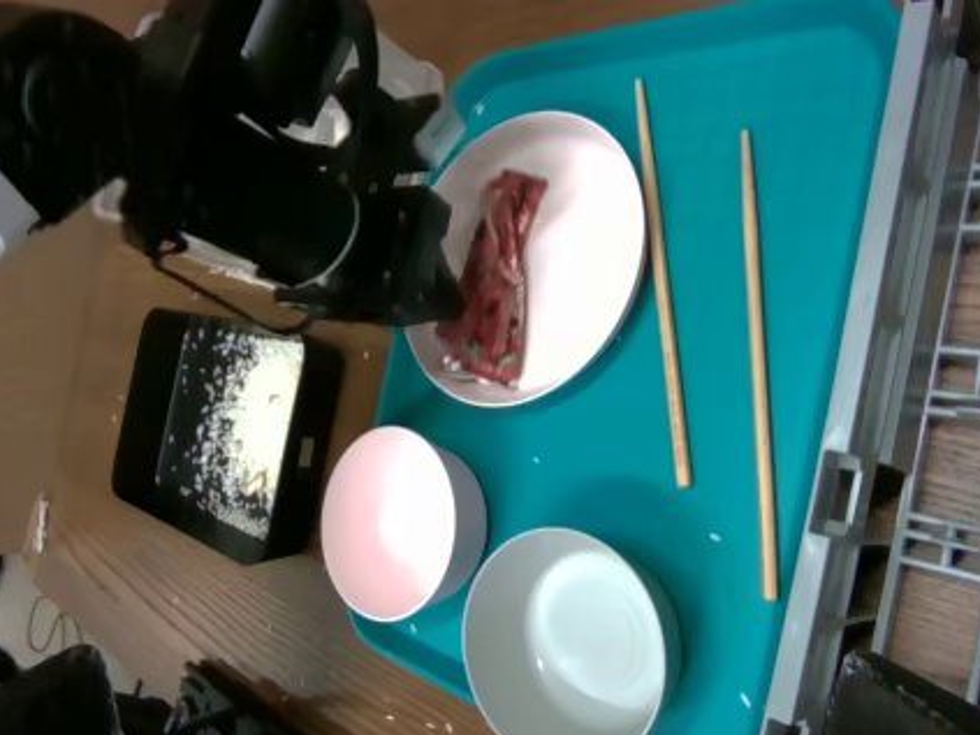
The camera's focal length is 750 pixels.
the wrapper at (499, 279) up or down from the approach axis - Down
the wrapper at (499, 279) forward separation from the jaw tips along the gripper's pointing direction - 397 mm
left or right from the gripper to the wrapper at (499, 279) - Right
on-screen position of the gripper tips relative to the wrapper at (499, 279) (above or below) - Below
